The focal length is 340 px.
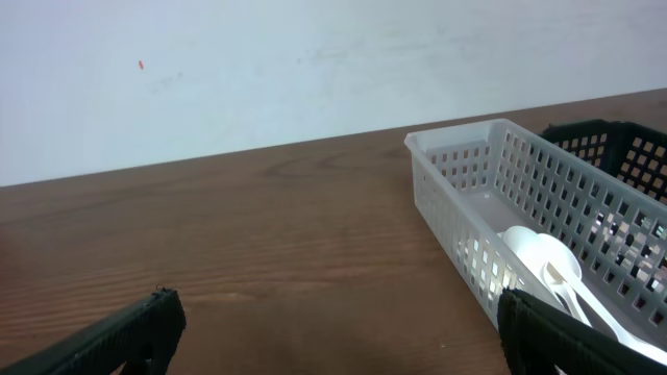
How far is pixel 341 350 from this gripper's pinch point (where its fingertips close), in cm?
19.4

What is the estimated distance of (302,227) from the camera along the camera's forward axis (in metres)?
0.40

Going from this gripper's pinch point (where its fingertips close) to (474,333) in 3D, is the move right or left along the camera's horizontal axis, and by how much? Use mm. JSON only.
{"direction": "right", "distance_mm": 111}

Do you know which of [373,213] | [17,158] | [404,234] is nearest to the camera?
[404,234]

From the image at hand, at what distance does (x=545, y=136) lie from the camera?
36.9 cm

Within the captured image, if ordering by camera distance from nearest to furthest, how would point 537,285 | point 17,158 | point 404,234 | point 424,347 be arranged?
point 537,285, point 424,347, point 404,234, point 17,158

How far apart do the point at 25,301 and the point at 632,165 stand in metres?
0.65

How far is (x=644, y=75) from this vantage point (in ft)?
2.13

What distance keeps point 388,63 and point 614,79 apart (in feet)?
1.50

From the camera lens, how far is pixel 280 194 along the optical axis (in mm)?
469

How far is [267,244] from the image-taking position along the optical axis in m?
0.38

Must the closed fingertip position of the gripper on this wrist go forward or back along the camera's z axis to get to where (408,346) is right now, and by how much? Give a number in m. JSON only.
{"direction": "forward", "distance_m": 0.168}

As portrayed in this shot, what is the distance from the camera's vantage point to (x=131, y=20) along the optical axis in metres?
0.47

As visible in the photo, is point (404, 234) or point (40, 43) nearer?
point (404, 234)

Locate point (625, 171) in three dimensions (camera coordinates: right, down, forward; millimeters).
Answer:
(325, -19, 375)

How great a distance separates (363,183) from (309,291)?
0.20 meters

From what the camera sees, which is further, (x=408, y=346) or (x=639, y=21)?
(x=639, y=21)

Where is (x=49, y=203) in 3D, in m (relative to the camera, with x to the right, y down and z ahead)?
(-0.436, 0.024, 0.508)

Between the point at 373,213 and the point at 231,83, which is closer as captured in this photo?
the point at 373,213

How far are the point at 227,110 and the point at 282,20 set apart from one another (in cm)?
16.9

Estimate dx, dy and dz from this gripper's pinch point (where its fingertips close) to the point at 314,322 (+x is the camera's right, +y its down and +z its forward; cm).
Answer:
(-1.8, 8.1, 19.4)

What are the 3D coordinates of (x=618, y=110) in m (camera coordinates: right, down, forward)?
(0.508, -0.139, 0.603)

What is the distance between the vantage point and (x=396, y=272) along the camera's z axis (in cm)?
33.0

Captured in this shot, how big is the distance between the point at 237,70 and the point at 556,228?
18.78 inches

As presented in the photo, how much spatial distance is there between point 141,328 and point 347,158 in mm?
477

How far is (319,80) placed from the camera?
556 millimetres

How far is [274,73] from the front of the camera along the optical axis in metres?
0.54
